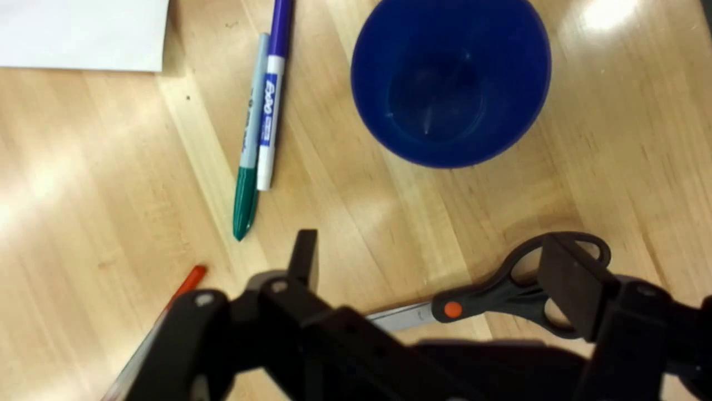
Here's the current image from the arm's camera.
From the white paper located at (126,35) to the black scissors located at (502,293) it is 305 mm.
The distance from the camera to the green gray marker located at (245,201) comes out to 281 mm.
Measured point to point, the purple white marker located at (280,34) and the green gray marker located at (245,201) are 112 mm apart.
